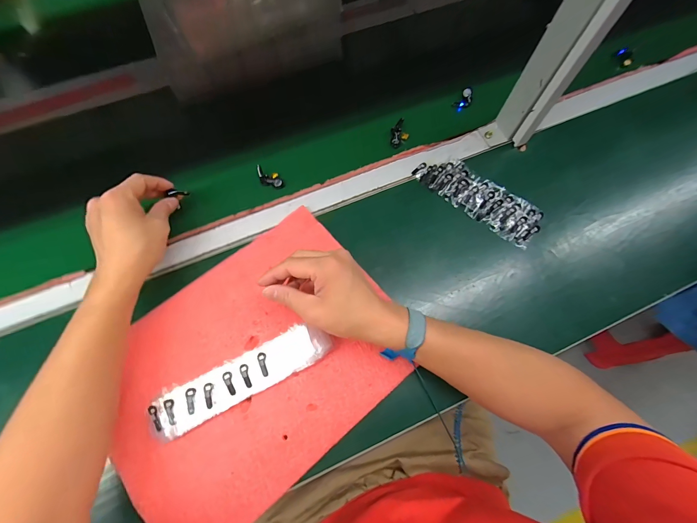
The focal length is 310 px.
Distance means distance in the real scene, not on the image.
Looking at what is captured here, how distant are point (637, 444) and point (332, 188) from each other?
42.5cm

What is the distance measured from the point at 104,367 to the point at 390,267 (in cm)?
34.0

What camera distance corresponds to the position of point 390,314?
12.61 inches

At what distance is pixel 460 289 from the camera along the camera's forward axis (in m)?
0.41

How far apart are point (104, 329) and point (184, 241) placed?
157mm

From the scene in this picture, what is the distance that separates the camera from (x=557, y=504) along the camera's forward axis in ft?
1.48

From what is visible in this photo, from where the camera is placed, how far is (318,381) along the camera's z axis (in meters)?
0.36

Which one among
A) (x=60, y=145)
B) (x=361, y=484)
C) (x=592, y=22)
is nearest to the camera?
(x=592, y=22)

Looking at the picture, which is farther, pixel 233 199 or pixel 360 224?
pixel 233 199

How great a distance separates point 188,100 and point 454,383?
59.0 cm

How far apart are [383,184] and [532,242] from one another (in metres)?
0.23

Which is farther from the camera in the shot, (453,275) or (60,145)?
(60,145)

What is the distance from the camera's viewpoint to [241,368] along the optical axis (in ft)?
1.15

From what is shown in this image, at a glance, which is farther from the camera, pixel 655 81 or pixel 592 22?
pixel 655 81

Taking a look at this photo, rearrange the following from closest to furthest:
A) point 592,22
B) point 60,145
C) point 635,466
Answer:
point 635,466
point 592,22
point 60,145

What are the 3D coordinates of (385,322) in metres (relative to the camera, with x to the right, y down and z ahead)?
(0.037, 0.063, 0.314)

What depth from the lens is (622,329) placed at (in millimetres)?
861

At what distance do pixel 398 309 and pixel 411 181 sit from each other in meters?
0.23

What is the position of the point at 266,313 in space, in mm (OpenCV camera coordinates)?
(-104, 66, 391)

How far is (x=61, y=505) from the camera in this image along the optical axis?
24.6cm

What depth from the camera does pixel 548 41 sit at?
0.38 metres

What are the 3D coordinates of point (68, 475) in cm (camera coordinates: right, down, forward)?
(-23.4, 17.9, 25.7)

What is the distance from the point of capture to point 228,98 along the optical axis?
54.0cm
